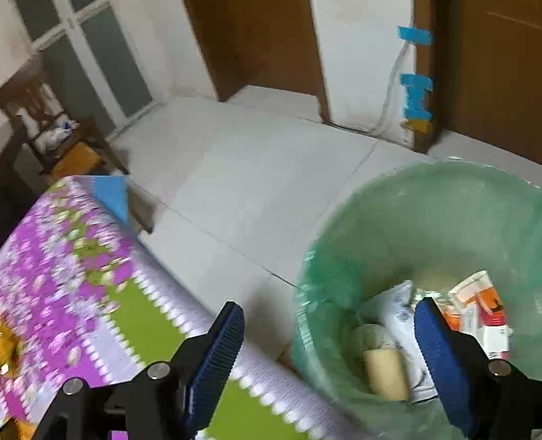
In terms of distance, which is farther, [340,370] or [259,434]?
[340,370]

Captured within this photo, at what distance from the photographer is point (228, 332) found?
0.099 meters

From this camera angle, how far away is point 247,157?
5.074ft

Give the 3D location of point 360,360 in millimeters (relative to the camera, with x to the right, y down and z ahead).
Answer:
(78, 129, 261)

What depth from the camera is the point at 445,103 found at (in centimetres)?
119.5

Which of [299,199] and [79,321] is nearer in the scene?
[79,321]

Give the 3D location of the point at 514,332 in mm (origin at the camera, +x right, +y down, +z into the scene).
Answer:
(243, 116, 237)

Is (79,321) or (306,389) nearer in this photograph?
(306,389)

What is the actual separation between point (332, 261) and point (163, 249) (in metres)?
1.196

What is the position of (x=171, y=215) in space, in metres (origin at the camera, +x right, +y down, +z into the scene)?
(-0.469, -0.022, 1.444)

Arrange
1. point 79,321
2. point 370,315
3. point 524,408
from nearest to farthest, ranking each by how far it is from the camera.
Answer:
point 524,408 → point 79,321 → point 370,315

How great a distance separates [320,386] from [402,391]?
0.114m

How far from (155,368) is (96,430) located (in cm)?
2.6

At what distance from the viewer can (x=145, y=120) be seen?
2.245 m

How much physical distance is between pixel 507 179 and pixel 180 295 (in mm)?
297

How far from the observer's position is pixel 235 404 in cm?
16.8

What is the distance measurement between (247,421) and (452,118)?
1.473 meters

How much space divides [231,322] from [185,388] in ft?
0.110

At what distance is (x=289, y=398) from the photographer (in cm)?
16.1

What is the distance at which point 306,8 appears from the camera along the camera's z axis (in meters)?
1.094

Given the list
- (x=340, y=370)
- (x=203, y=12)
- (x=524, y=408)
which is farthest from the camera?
(x=203, y=12)

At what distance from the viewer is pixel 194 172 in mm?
1601

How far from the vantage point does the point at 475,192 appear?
25.3cm
